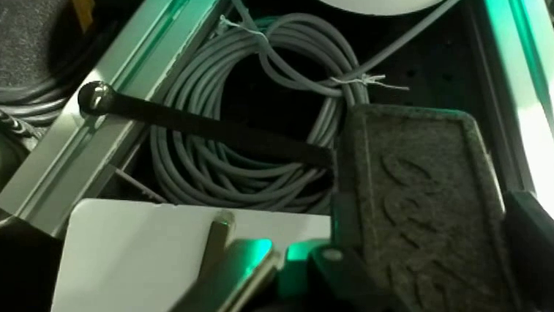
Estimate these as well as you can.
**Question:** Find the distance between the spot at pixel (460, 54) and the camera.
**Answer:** In camera coordinates, the spot at pixel (460, 54) has a depth of 35.2 cm.

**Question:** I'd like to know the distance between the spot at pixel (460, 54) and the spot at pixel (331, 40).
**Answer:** The spot at pixel (460, 54) and the spot at pixel (331, 40) are 9.2 cm apart.

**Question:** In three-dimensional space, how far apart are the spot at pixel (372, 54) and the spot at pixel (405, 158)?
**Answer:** The 3D distance between the spot at pixel (372, 54) and the spot at pixel (405, 158) comes to 18.5 cm.

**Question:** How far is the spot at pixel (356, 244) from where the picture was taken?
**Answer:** The camera is separated from the spot at pixel (356, 244) by 13.0 cm.

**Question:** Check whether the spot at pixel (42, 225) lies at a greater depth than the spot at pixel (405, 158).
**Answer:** Yes

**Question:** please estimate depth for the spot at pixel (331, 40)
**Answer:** Relative to the camera, the spot at pixel (331, 40) sits at a depth of 33.2 cm.

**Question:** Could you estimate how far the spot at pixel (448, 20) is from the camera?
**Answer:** The range from the camera to the spot at pixel (448, 20) is 36.1 cm.

